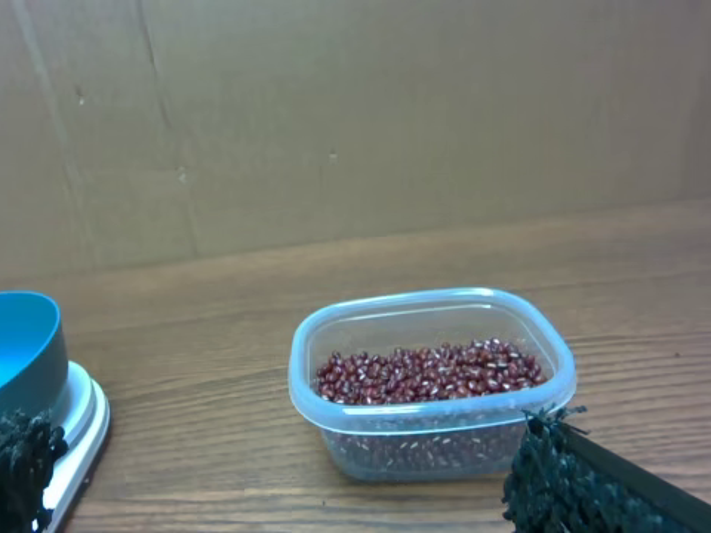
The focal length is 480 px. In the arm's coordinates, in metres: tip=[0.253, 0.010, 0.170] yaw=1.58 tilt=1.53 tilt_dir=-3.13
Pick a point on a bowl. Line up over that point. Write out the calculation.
Bowl: at (448, 438)
Where the gripper would land: below the picture
Gap right in the picture: about 0.066 m
Gap up in the picture: about 0.118 m
Picture right, in the arm's axes = (cos(yaw), sin(yaw)) = (cos(1.58), sin(1.58)) = (-0.009, 1.000)
Picture up, in the arm's axes = (-sin(yaw), cos(yaw)) = (-1.000, -0.009)
Move = gap right * picture right + gap up * picture up = 0.066 * (-0.009, 1.000) + 0.118 * (-1.000, -0.009) = (-0.119, 0.065) m
Goal = tip + move = (0.253, 0.010) + (-0.119, 0.065) = (0.134, 0.075) m
Distance to move = sqrt((-0.119)^2 + 0.065^2) = 0.136 m
Lined up already (within 0.02 m)? 0.136 >= 0.02, so no
